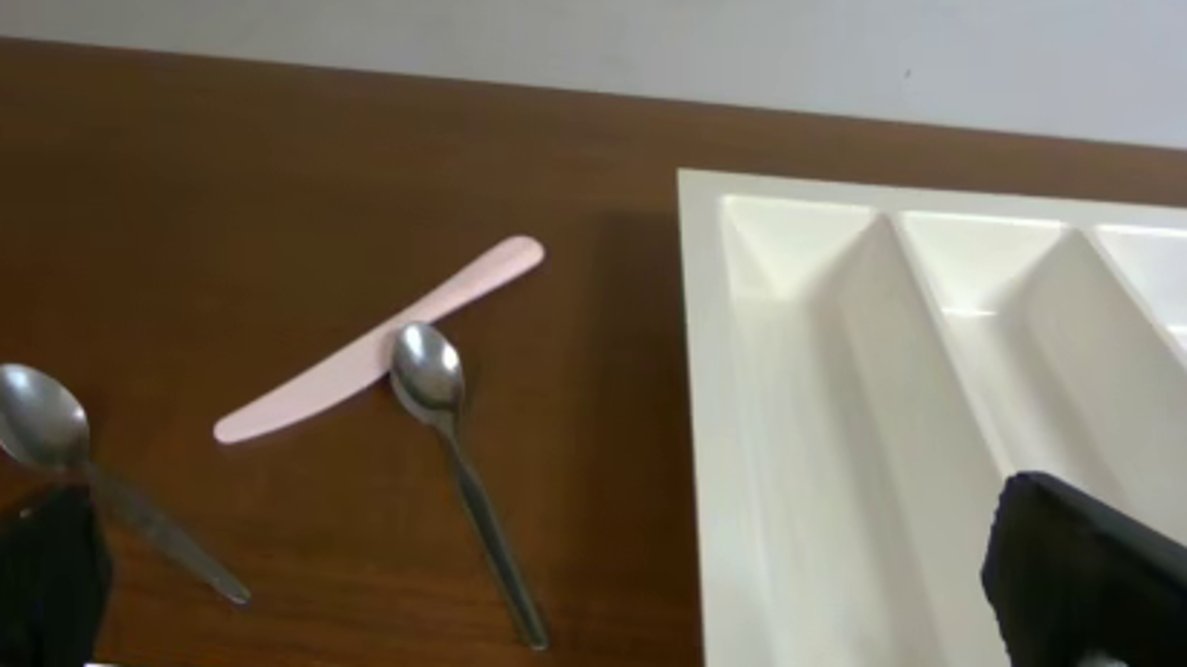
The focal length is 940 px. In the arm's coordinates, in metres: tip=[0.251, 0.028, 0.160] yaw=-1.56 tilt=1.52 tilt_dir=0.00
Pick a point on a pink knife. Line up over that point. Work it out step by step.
Pink knife: at (356, 365)
Going straight down, the gripper lands: below the picture
Error right in the picture ≈ -0.070 m
Error up in the picture ≈ 0.227 m
Picture right, in the arm's axes = (cos(yaw), sin(yaw)) = (cos(-1.56), sin(-1.56)) = (0.011, -1.000)
Picture up, in the arm's axes = (-sin(yaw), cos(yaw)) = (1.000, 0.011)
Move = error right * picture right + error up * picture up = -0.070 * (0.011, -1.000) + 0.227 * (1.000, 0.011) = (0.226, 0.072) m
Target = tip + move = (0.251, 0.028) + (0.226, 0.072) = (0.477, 0.100) m
Length of the move = sqrt(0.226^2 + 0.072^2) = 0.237 m
Lined up before moving (within 0.02 m)? 0.237 >= 0.02, so no
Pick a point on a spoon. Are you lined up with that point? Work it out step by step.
Spoon: at (425, 365)
Going straight down, the gripper lands: below the picture
Error right in the picture ≈ -0.040 m
Error up in the picture ≈ 0.208 m
Picture right, in the arm's axes = (cos(yaw), sin(yaw)) = (cos(-1.56), sin(-1.56)) = (0.011, -1.000)
Picture up, in the arm's axes = (-sin(yaw), cos(yaw)) = (1.000, 0.011)
Move = error right * picture right + error up * picture up = -0.040 * (0.011, -1.000) + 0.208 * (1.000, 0.011) = (0.208, 0.042) m
Target = tip + move = (0.251, 0.028) + (0.208, 0.042) = (0.459, 0.070) m
Length of the move = sqrt(0.208^2 + 0.042^2) = 0.212 m
Lined up (within 0.02 m)? 0.212 >= 0.02, so no
